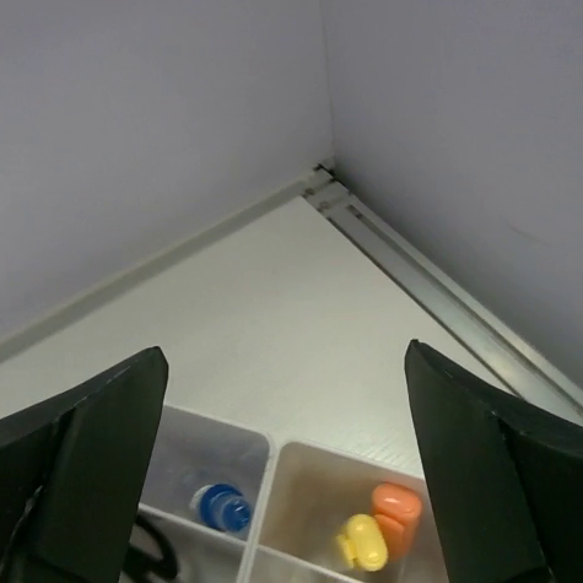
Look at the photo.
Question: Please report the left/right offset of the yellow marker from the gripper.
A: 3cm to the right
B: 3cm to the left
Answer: A

